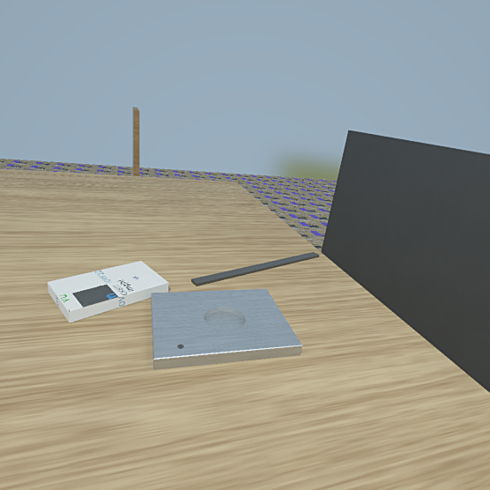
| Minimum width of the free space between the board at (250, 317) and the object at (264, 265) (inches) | 1.1 |
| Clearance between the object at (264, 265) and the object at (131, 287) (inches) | 1.3 |
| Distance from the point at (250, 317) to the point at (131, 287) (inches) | 4.7 |
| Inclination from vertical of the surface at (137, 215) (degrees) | 90 |
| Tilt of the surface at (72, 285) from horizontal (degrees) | 0 |
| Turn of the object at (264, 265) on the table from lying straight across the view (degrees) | 37 |
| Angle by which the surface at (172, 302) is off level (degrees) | 0 |
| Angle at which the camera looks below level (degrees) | 22 |
